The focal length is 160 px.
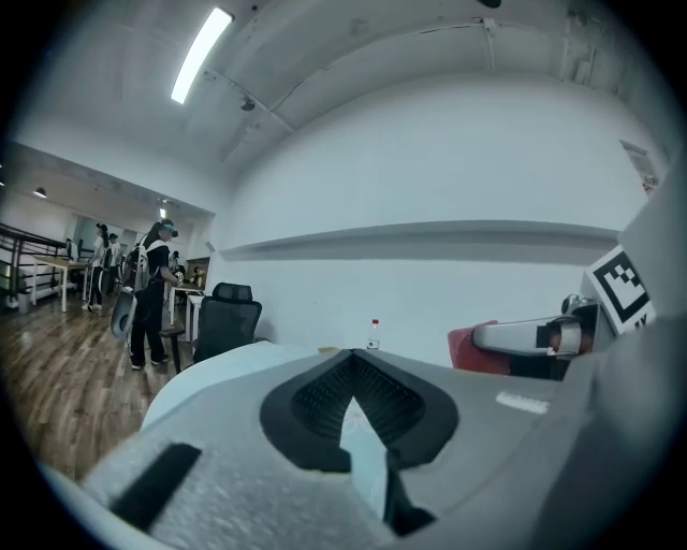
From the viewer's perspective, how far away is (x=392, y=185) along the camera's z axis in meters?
0.872

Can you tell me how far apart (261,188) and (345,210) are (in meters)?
1.540

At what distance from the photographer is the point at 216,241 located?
8.143ft

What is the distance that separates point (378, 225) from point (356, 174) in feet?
1.506

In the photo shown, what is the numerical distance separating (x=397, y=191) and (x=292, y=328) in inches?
51.60

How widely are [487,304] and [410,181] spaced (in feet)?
2.562

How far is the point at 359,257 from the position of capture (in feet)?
3.609

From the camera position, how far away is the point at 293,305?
1366 millimetres

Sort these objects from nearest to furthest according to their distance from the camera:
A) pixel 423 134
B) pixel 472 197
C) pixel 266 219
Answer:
pixel 472 197
pixel 423 134
pixel 266 219

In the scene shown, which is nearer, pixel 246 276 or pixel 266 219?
pixel 266 219

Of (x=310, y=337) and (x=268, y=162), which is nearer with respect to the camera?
(x=310, y=337)

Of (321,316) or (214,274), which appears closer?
(321,316)

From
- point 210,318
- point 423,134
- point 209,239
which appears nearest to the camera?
point 423,134

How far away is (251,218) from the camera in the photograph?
5.893ft

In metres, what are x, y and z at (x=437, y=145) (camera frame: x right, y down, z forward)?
(0.553, -0.775, 0.751)

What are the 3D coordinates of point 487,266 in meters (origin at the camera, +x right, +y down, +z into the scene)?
(0.728, -0.034, 0.676)

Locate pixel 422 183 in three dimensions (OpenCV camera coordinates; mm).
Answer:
(419, -497, 775)

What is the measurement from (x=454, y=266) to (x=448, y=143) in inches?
29.36

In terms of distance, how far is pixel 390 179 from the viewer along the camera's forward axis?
34.74 inches

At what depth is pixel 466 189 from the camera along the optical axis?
648 millimetres

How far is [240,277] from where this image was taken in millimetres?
2025

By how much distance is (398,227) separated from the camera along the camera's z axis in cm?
85.5

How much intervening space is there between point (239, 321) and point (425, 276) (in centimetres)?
145.7
